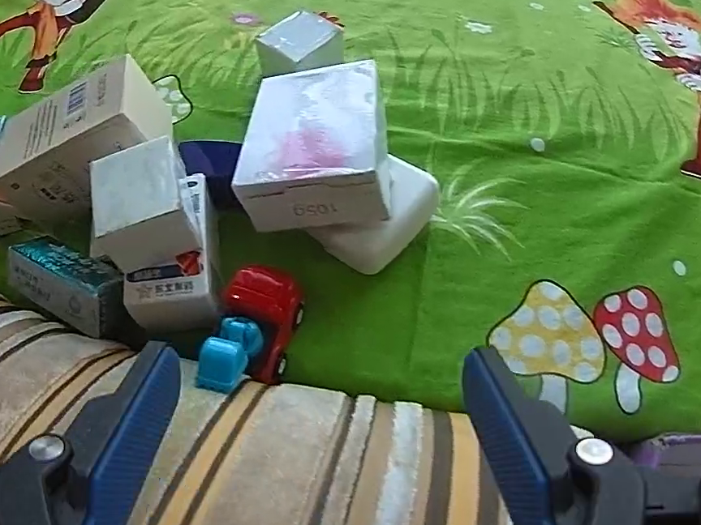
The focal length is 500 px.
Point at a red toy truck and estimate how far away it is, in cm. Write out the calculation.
Position in the image: (267, 309)
Edges: (223, 310), (293, 333)
Size in pixels = √((293 − 223)² + (333 − 310)²) = 74 px
Real size ≈ 3.4 cm
Distance from the camera = focal length × real size / size in pixels = 500 × 3.4 / 74 = 23.0 cm
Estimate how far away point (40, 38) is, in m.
0.380
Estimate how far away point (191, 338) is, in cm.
23.0
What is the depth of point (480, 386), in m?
0.102
